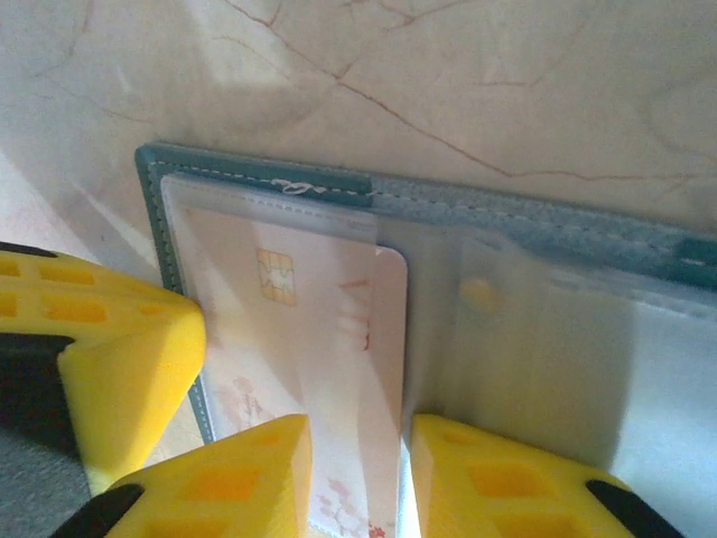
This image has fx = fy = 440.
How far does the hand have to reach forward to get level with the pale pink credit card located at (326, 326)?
0.7 cm
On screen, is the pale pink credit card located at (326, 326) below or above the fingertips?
above
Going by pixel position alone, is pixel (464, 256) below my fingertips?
no
